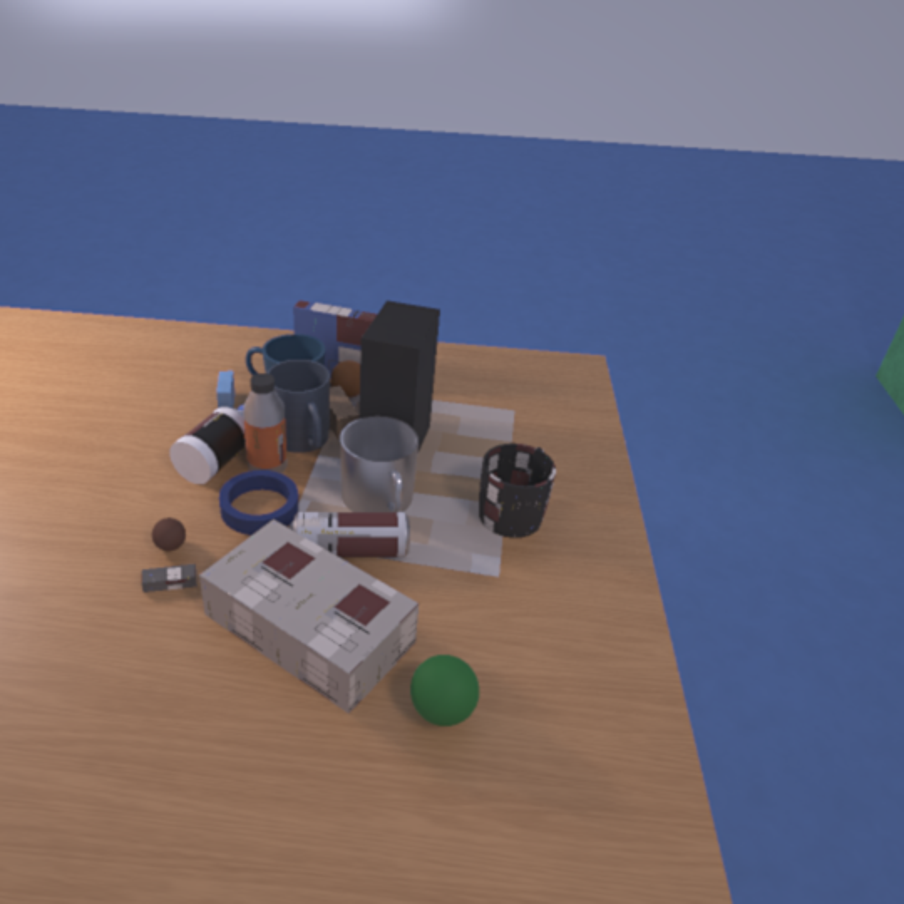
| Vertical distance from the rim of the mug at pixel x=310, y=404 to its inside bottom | 94 mm |
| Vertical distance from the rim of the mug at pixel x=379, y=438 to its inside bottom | 89 mm |
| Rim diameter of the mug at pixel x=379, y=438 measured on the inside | 92 mm |
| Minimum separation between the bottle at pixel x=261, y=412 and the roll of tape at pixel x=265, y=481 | 15 mm |
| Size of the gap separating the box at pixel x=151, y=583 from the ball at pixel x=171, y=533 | 29 mm |
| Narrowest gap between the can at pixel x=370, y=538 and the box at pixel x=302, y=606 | 6 mm |
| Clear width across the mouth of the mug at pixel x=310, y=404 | 80 mm |
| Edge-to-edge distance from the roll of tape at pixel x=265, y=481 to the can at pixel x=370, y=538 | 23 mm |
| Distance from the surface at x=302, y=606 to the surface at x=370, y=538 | 145 mm |
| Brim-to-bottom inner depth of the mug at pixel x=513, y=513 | 79 mm |
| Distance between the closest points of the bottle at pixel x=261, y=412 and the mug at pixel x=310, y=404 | 11 mm |
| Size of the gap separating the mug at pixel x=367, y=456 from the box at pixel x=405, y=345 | 14 mm |
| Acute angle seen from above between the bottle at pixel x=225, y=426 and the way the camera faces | 20° |
